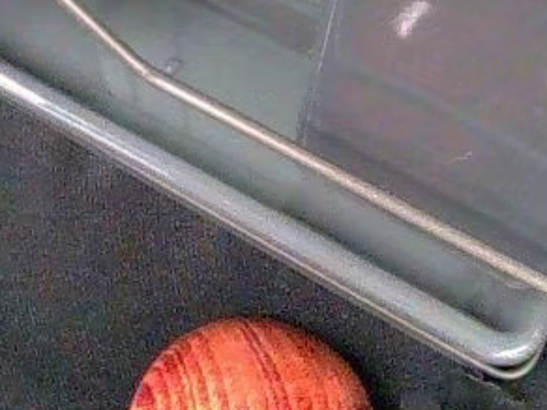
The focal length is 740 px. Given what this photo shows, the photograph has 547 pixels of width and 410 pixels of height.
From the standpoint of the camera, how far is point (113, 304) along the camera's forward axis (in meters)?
0.196

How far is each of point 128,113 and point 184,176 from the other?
1.18 inches

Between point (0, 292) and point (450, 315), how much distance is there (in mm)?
116

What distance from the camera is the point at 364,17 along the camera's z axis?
0.099 metres

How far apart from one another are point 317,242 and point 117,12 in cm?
9.2

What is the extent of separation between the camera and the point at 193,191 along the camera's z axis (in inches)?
7.34

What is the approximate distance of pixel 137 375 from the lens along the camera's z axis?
0.193m

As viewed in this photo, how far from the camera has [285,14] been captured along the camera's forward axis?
21.1 centimetres

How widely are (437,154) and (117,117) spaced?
10.5cm

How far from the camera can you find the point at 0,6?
0.684 feet

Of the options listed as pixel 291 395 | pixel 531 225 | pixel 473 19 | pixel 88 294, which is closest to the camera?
pixel 473 19

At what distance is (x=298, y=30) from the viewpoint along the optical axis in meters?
0.212

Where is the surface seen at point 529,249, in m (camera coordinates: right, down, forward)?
(0.046, 0.008, 0.139)

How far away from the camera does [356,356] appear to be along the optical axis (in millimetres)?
198

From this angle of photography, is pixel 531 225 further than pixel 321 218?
No

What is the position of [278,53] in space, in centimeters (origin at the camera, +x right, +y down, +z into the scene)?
(0.1, -4.5, 21.5)

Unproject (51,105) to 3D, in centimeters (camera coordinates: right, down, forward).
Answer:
(-5.8, -2.6, 18.8)

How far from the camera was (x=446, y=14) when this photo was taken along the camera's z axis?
89 millimetres

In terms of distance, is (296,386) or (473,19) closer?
(473,19)

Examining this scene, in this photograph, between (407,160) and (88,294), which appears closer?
(407,160)

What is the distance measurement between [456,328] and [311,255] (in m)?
0.037

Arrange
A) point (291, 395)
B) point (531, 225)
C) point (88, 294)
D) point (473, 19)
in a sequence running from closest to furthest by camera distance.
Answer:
point (473, 19)
point (531, 225)
point (291, 395)
point (88, 294)

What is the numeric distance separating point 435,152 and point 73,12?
0.208 ft
